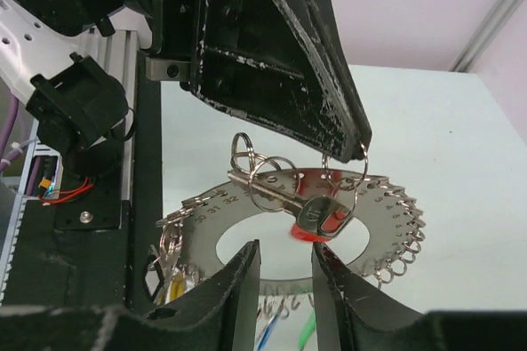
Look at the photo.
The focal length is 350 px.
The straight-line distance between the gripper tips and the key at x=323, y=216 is 2.4 centimeters.
